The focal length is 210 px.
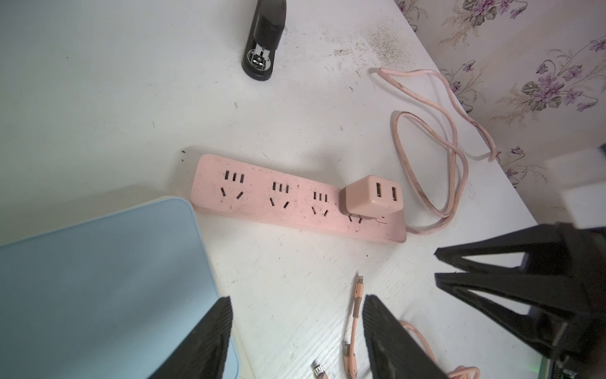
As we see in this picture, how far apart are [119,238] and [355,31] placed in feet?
1.446

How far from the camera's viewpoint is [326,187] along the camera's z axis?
218 mm

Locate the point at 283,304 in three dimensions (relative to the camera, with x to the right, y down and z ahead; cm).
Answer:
(-1.4, 10.1, 19.4)

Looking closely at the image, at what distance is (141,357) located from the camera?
0.122 m

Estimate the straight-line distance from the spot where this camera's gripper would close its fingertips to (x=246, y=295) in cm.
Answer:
10.6

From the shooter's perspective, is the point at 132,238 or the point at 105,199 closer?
the point at 132,238

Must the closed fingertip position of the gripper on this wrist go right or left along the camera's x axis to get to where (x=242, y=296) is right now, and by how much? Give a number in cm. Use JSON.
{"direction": "left", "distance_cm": 4.9}

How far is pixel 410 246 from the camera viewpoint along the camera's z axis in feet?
0.925

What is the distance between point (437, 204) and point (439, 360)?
191 millimetres

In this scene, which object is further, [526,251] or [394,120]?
[394,120]

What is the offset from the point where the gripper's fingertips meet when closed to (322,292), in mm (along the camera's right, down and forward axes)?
(23, 49, 117)

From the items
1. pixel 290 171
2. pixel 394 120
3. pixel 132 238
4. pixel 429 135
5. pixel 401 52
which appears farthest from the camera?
pixel 401 52

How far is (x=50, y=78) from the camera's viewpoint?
0.561 feet

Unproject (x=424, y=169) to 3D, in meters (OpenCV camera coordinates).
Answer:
(0.203, -0.026, 0.345)

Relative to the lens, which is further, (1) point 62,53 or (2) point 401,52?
(2) point 401,52

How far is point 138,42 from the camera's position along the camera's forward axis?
0.210 metres

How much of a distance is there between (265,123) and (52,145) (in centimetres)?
17.4

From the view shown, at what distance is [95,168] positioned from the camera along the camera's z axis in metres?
0.166

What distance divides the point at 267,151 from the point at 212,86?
8.8 centimetres

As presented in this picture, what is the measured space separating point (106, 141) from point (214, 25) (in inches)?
7.02

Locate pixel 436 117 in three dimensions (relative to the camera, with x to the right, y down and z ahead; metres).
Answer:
(0.263, -0.124, 0.407)

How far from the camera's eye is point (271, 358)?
178 millimetres

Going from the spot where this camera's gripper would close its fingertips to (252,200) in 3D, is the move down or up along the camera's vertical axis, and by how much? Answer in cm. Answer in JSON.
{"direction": "up", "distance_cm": 4.0}

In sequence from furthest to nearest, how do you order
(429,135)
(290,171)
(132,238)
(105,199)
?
(429,135) → (290,171) → (105,199) → (132,238)

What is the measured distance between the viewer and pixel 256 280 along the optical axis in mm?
190

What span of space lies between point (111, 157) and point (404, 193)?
33.6 centimetres

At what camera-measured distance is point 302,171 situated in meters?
0.245
